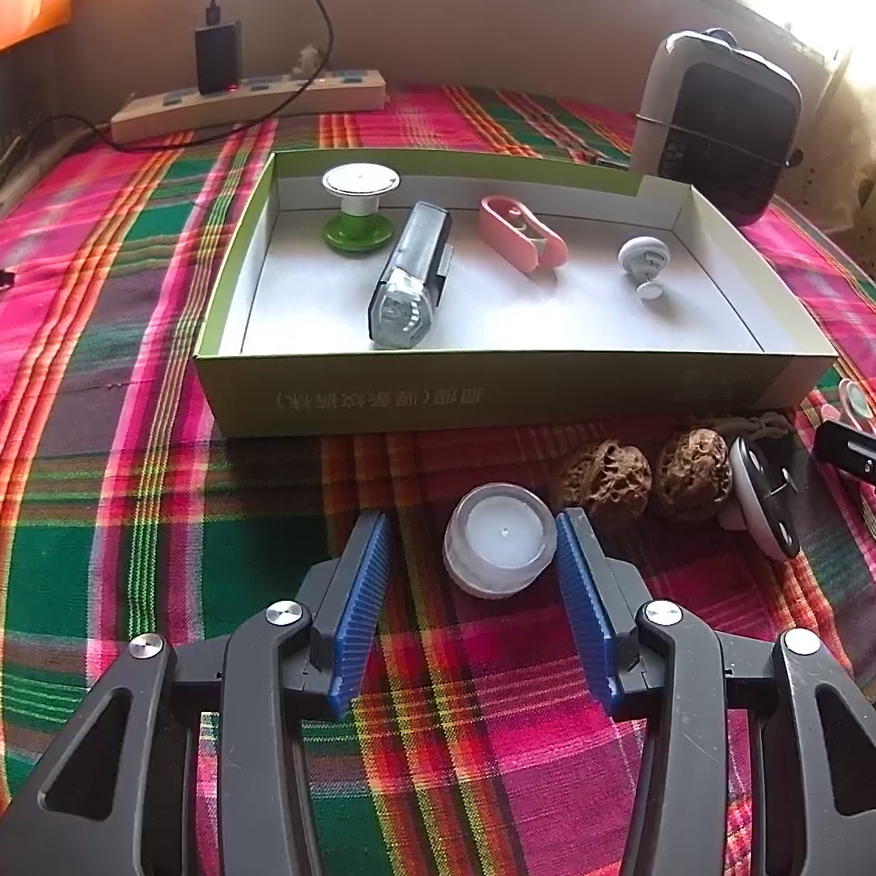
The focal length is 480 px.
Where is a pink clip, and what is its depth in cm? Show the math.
Position in the image: (509, 226)
Endpoints: (481, 202), (554, 267)
Span in the image = √((554 − 481)² + (267 − 202)²) = 98 px
True span ≈ 4.6 cm
Distance from the camera = focal length × true span / span in the image = 480 × 4.6 / 98 = 22.5 cm
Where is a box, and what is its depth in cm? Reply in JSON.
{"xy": [259, 373], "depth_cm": 11.7}
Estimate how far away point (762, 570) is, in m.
0.134
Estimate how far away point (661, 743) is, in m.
0.048
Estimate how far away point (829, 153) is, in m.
0.540
